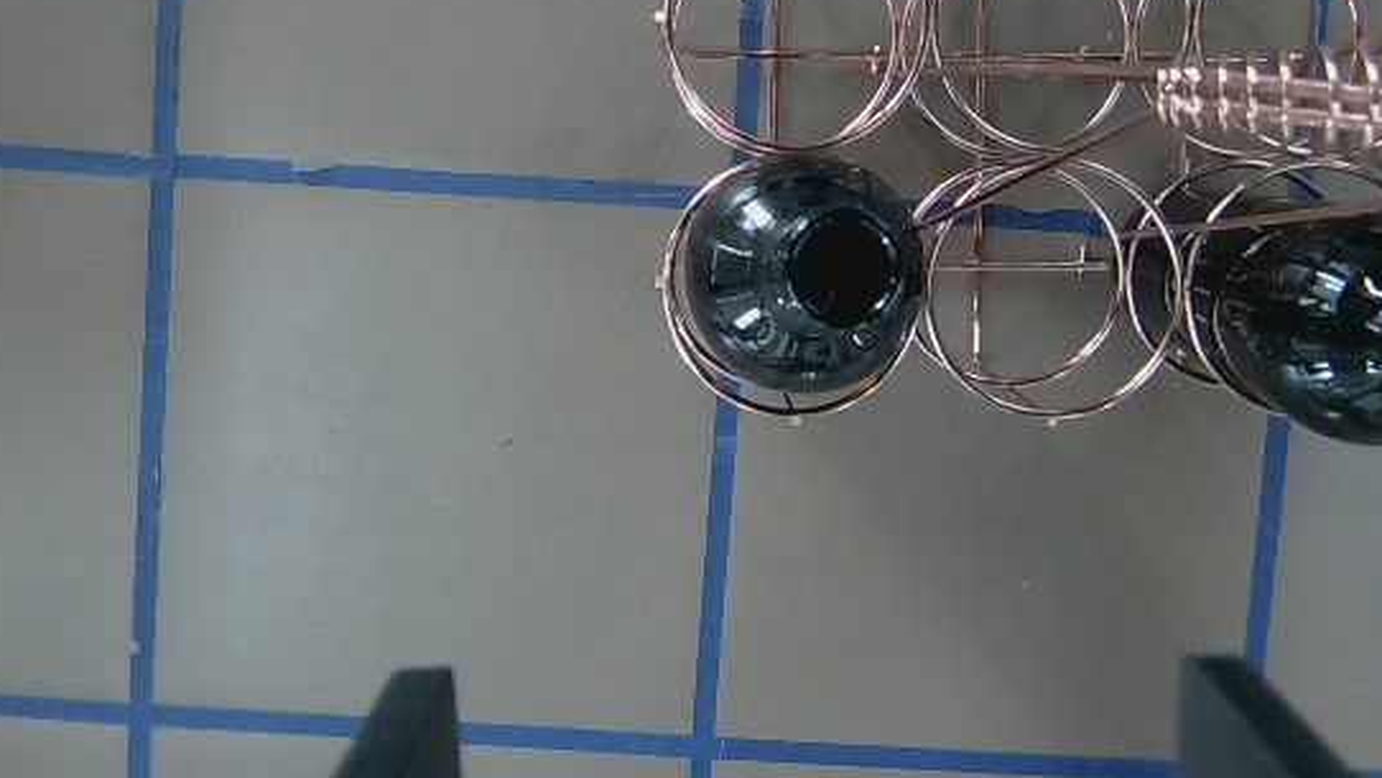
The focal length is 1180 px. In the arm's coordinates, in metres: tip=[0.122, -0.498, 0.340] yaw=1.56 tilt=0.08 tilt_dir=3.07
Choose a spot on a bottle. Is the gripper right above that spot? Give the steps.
Bottle: pixel (804, 264)
Going straight down, the gripper lands at: (750, 375)
Gap right in the picture ≈ 0.005 m
Gap up in the picture ≈ 0.055 m
Picture right, in the arm's axes = (cos(yaw), sin(yaw)) = (cos(1.56), sin(1.56)) = (0.011, 1.000)
Picture up, in the arm's axes = (-sin(yaw), cos(yaw)) = (-1.000, 0.011)
Move = gap right · picture right + gap up · picture up = 0.005 · (0.011, 1.000) + 0.055 · (-1.000, 0.011) = (-0.055, 0.006) m
Goal = tip + move = (0.122, -0.498) + (-0.055, 0.006) = (0.067, -0.492) m
Distance to move = √((-0.055)² + 0.006²) = 0.055 m
Lined up (within 0.02 m)? 0.055 ≥ 0.02, so no
